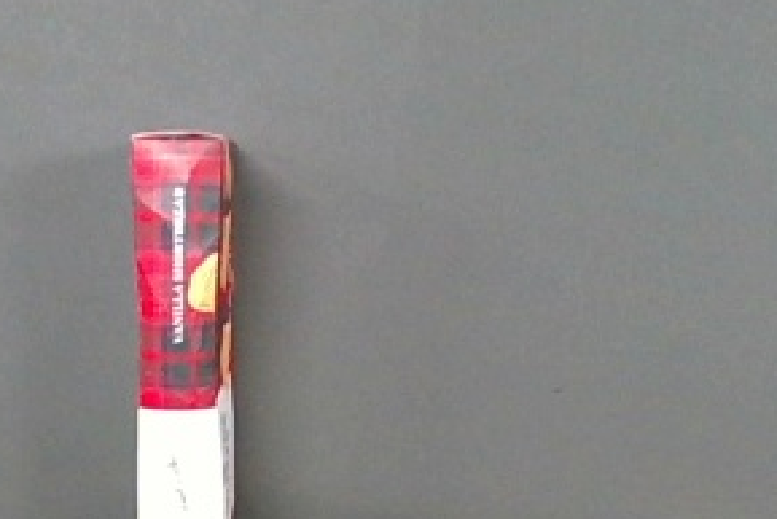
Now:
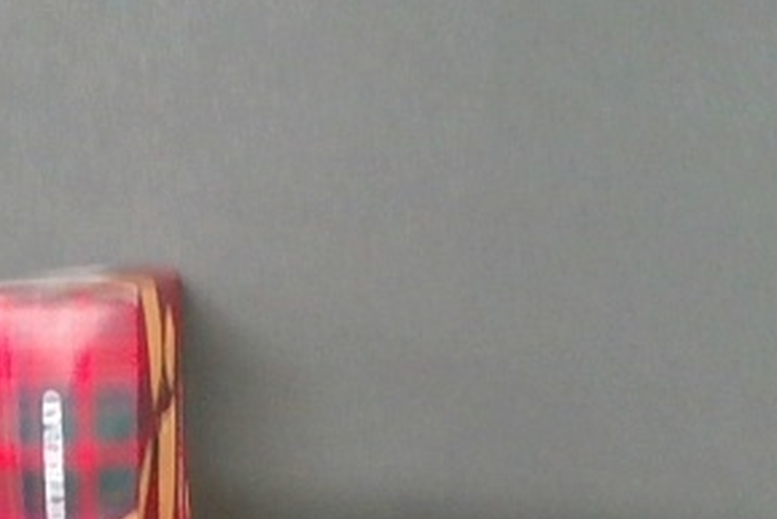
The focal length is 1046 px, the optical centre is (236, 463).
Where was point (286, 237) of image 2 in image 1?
[297, 122]
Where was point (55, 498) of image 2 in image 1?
[177, 242]
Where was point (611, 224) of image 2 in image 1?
[488, 120]
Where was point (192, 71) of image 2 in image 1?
[246, 21]
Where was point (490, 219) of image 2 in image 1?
[417, 114]
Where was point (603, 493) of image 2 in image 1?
[480, 283]
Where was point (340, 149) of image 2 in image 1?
[330, 70]
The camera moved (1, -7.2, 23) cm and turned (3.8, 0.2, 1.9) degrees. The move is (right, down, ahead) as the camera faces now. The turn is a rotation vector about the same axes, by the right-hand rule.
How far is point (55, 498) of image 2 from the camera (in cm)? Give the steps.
Match in image 1: (177, 242)
Lens distortion: small
With the camera's turn undone = (177, 242) rotated by (-3.8, -0.2, -1.9) degrees = (168, 316)
Parallax in y = 316 - 498 = -182 px
Pixels from centre = 316 - 463 = -147 px
Depth = (focal length * move down - pixels from centre * move ahead) / parallax = (1046 * (-7.2) - (-147) * 23) / (-182) = (-7531.2 - (-3381)) / (-182) = -4150.2 / (-182) = 22.8 cm
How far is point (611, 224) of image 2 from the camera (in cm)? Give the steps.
Match in image 1: (488, 120)
Lens distortion: small
With the camera's turn undone = (488, 120) rotated by (-3.8, -0.2, -1.9) degrees = (469, 188)
Parallax in x = 469 - 611 = -142 px
Pixels from centre = 469 - 236 = 233 px
Depth = (focal length * move right - pixels from centre * move ahead) / parallax = (1046 * 1 - 233 * 23) / (-142) = (1046 - 5359) / (-142) = -4313 / (-142) = 30.4 cm
